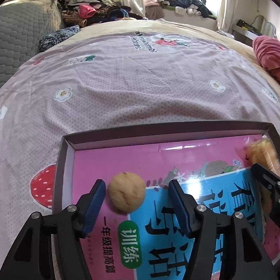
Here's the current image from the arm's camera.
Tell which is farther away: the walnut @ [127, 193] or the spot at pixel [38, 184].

the spot at pixel [38, 184]

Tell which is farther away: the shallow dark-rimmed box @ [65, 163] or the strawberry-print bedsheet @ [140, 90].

the strawberry-print bedsheet

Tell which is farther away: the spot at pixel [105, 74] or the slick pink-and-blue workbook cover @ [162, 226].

the spot at pixel [105, 74]

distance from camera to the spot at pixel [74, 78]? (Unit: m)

0.211 m

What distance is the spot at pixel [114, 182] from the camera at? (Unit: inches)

4.1 in

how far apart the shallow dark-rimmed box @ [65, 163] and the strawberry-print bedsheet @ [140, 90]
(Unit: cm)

14.0 cm

